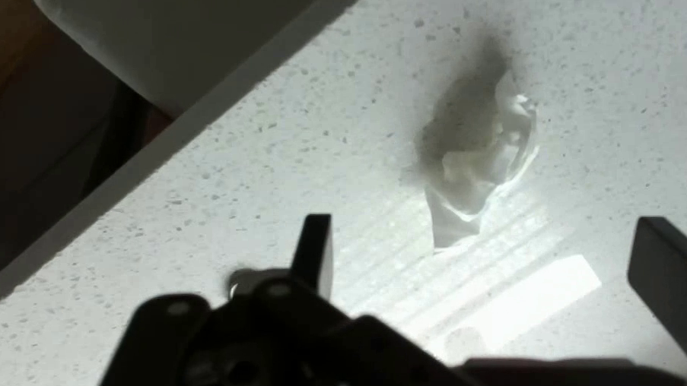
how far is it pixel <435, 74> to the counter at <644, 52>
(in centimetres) Somewhere around 12.3 centimetres.
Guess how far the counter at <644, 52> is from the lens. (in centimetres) I'd say 30.3 centimetres.
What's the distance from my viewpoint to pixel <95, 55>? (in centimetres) Somewhere near 46.3 centimetres.
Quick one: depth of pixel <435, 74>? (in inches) That's 11.4 inches.
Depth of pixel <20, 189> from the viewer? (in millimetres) Around 515 millimetres.
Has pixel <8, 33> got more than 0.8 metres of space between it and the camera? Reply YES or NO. YES
